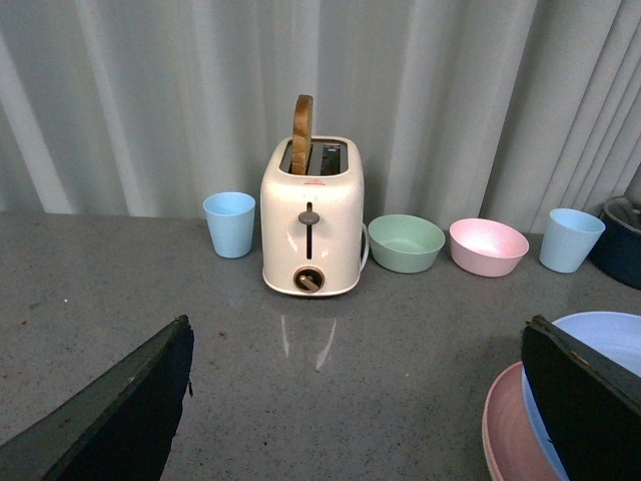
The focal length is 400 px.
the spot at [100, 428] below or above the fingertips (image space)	below
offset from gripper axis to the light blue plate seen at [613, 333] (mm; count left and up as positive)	-270, -190
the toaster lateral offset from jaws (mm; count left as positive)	17
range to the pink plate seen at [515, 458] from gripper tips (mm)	343
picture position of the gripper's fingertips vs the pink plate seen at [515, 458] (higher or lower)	higher
